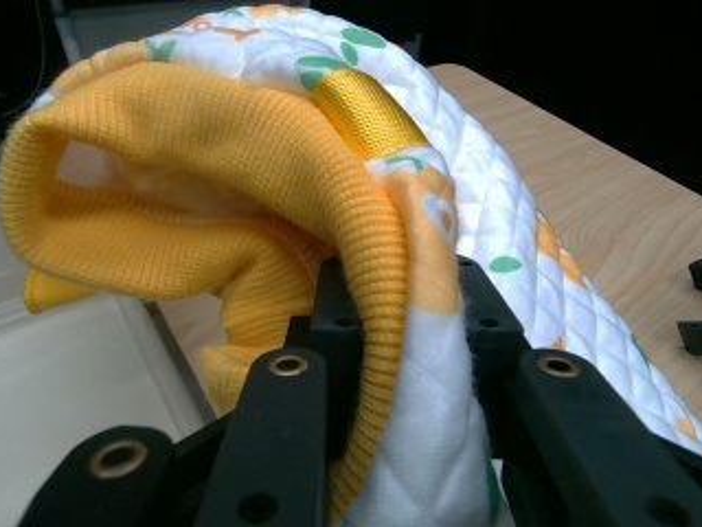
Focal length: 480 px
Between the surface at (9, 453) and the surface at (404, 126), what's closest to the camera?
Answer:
Going with the surface at (404, 126).
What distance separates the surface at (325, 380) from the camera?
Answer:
It's roughly 68 millimeters from the lens.
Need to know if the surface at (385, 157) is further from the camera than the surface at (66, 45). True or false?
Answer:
false
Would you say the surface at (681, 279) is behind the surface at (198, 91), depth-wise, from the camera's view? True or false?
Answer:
true
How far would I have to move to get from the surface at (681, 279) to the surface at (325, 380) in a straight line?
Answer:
392 millimeters
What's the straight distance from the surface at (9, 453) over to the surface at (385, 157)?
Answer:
249 millimeters or so.
